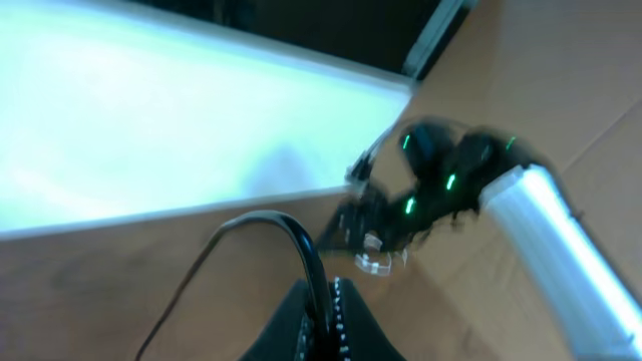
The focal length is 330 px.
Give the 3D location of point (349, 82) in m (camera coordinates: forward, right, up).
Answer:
(0.743, 0.060, 0.224)

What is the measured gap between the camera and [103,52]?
420 mm

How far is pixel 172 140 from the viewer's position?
0.569 m

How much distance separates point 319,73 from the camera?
67.7 centimetres

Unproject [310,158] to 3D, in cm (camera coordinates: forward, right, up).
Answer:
(85.2, -3.4, 5.7)

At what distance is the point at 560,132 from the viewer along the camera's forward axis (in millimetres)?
698

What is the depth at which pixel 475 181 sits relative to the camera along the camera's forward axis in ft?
1.148

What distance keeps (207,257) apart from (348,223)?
0.378 m

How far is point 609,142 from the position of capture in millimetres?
644

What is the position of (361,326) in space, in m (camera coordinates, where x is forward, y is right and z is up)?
(0.065, 0.008, -0.029)

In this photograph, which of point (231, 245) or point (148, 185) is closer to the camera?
point (148, 185)

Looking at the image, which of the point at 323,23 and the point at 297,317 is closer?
the point at 297,317

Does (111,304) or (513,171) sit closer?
(513,171)

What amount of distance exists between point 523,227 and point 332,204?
714mm

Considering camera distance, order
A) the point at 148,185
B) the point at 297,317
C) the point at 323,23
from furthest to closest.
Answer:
the point at 323,23
the point at 148,185
the point at 297,317

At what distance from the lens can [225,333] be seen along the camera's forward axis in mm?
556

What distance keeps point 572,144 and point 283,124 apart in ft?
2.023

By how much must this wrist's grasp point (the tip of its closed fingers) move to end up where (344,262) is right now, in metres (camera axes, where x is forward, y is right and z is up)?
(0.739, 0.055, -0.174)

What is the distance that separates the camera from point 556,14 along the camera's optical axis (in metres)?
0.686

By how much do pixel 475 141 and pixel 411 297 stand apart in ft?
1.988

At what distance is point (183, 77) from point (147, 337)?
15.92 inches

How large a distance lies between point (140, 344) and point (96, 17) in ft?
1.492

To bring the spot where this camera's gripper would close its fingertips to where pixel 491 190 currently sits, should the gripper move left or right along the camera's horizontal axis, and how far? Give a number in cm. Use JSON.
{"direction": "right", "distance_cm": 17.6}

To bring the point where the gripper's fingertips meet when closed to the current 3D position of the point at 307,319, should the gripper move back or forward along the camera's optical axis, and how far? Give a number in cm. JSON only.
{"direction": "back", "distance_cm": 2.0}

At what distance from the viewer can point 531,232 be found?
311mm

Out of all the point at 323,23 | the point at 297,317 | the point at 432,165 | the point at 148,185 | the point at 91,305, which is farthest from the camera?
the point at 323,23

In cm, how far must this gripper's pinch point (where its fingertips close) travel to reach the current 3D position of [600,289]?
30.3
